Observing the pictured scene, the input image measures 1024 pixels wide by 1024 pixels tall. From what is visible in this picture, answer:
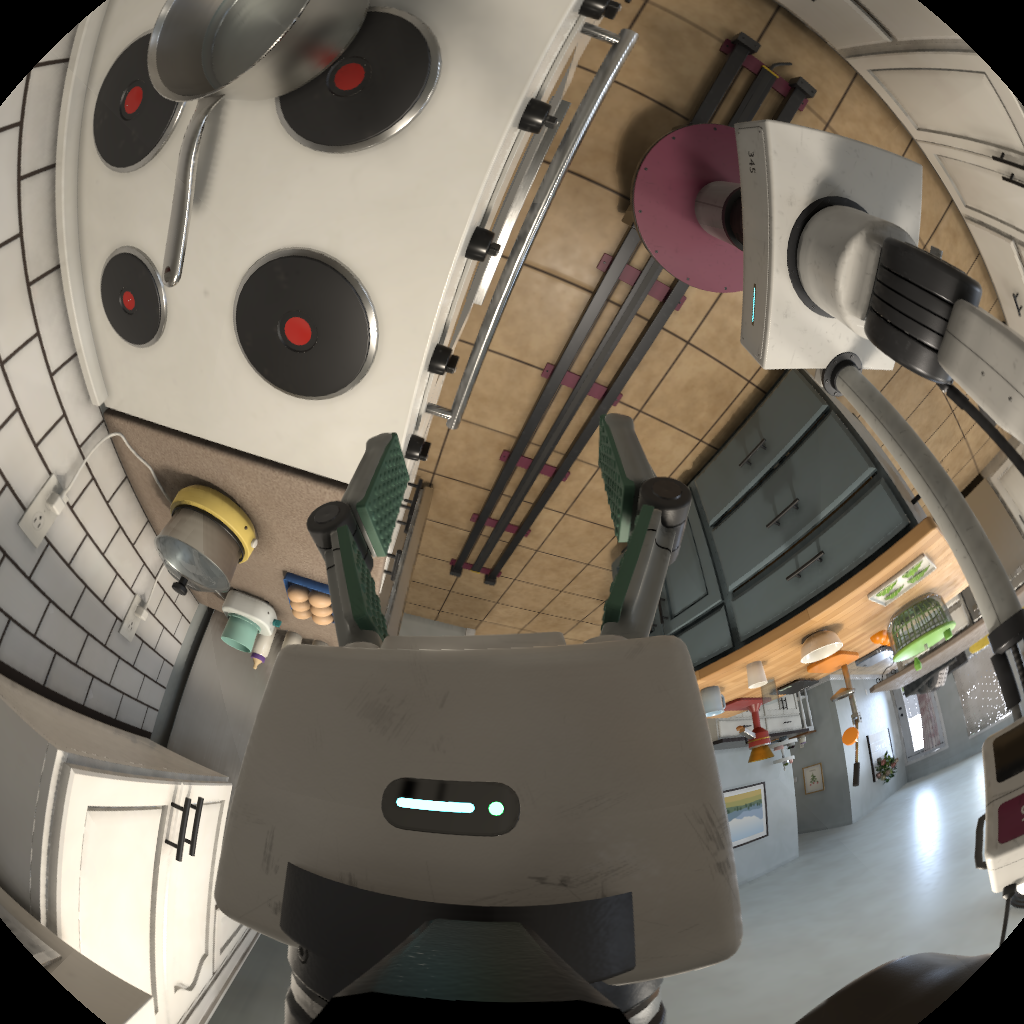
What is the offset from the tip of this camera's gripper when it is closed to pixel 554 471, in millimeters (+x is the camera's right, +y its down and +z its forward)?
(192, -155, 1558)

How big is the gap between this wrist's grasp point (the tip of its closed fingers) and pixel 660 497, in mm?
71

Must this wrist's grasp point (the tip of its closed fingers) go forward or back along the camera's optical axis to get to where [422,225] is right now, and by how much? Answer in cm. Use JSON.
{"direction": "forward", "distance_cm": 13.2}

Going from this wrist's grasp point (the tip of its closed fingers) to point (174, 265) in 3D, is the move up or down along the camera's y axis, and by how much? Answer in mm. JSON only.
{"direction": "up", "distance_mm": 188}

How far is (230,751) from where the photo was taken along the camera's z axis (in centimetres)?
82.7

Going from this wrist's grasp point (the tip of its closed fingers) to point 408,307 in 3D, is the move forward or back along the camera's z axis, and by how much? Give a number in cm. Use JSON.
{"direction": "forward", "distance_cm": 19.6}

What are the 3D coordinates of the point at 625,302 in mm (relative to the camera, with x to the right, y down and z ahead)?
(367, -678, 1115)

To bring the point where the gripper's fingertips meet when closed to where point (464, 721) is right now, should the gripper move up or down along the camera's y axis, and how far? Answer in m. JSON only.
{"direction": "down", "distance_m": 0.053}

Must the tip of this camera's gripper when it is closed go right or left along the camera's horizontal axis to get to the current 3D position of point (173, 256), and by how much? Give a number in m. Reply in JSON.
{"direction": "left", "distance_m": 0.282}

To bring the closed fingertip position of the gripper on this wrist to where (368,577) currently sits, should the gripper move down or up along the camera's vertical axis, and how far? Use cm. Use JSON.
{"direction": "down", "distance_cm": 4.2}

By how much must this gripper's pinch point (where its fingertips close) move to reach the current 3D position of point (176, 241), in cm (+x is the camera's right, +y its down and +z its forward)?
(-27.6, -20.5, 3.0)

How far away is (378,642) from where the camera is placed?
0.292 feet

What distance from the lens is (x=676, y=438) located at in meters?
1.540

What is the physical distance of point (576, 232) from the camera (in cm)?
97.8

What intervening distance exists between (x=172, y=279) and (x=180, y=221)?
53 millimetres

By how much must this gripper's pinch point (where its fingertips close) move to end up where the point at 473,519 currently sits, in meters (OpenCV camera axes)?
(-0.190, 0.060, 1.839)

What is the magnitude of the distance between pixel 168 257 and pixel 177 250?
0.48 inches

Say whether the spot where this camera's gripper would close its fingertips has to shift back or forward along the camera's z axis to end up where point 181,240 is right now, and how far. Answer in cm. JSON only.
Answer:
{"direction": "forward", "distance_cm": 3.2}

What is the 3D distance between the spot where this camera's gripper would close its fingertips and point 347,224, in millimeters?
319
